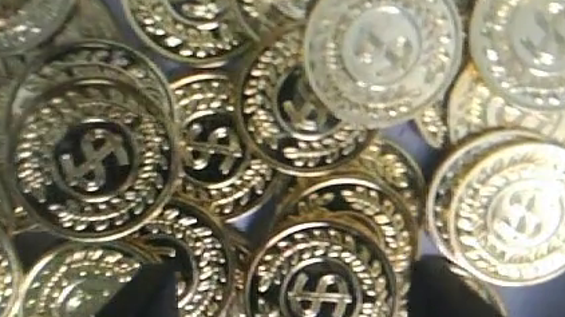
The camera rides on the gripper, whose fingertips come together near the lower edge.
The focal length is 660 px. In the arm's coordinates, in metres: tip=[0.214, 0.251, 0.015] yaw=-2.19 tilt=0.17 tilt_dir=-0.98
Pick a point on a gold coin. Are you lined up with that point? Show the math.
Gold coin: pixel (526, 206)
Spot straight below the gripper: (284, 259)
Error right in the image: about 0.053 m
Error up in the image: about 0.012 m
Image right, in the arm's axes = (cos(yaw), sin(yaw)) = (cos(-2.19), sin(-2.19)) = (-0.580, -0.814)
Image up, in the arm's axes = (-sin(yaw), cos(yaw)) = (0.814, -0.580)
Move = error right * image right + error up * image up = 0.053 * (-0.580, -0.814) + 0.012 * (0.814, -0.580) = (-0.021, -0.050) m
New position = tip + move = (0.214, 0.251) + (-0.021, -0.050) = (0.193, 0.201) m
Distance to move = sqrt((-0.021)^2 + (-0.050)^2) = 0.054 m
Lined up (within 0.02 m)? 0.054 >= 0.02, so no
